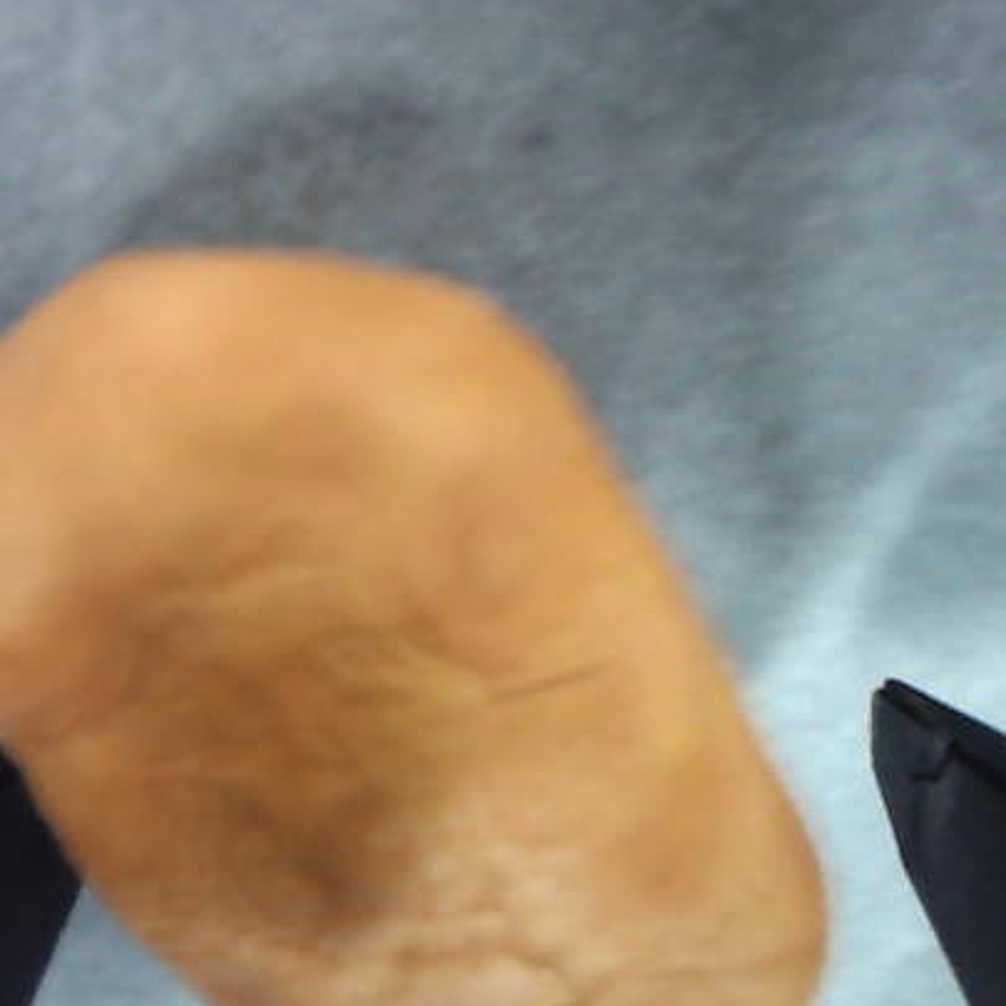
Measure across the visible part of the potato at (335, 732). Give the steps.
Physical size ≈ 6.2 cm
Endpoints: (96, 890), (652, 524)
Apparent size = √((652 − 96)² + (890 − 524)²) = 666 px
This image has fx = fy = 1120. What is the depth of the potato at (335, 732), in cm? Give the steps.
Distance from the camera = focal length × physical size / apparent size = 1120 × 6.2 / 666 = 10.4 cm
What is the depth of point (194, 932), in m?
0.10
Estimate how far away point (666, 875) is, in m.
0.11
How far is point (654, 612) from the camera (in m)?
0.11
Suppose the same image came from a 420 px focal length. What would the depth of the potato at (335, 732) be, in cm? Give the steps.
Distance from the camera = focal length × physical size / apparent size = 420 × 6.2 / 666 = 3.9 cm
